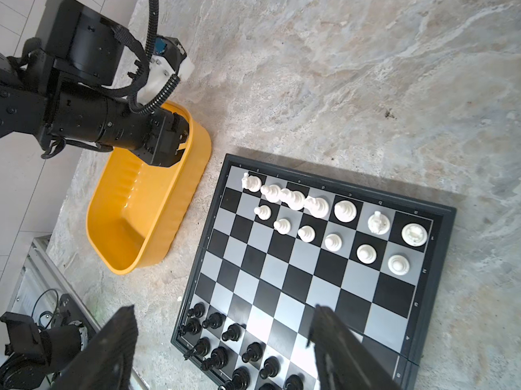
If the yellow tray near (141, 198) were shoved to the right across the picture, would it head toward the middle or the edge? The middle.
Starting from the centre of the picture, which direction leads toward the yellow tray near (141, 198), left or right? Left.
